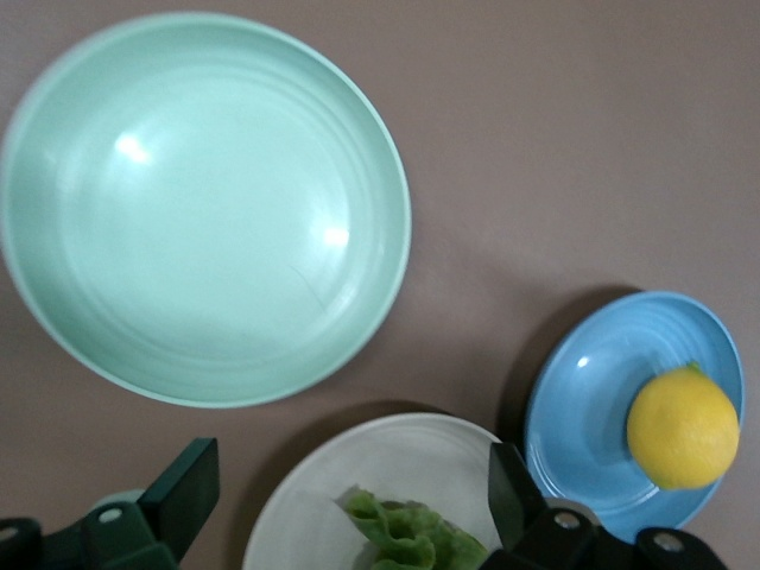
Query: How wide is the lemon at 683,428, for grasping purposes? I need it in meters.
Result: Approx. 0.075 m.
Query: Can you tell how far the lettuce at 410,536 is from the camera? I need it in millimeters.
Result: Approx. 290 mm.
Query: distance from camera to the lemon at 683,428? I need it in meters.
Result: Approx. 0.308 m.
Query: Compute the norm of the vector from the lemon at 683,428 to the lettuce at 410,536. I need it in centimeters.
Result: Approx. 19.7 cm.
